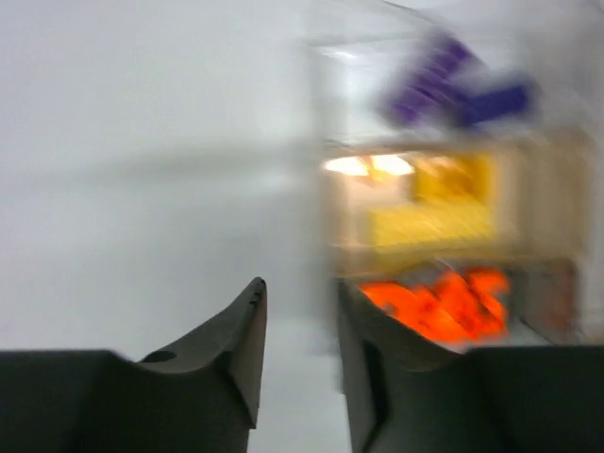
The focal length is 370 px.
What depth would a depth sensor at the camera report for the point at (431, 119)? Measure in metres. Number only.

0.262

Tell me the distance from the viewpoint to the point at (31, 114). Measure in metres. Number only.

0.274

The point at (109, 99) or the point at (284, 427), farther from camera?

point at (284, 427)

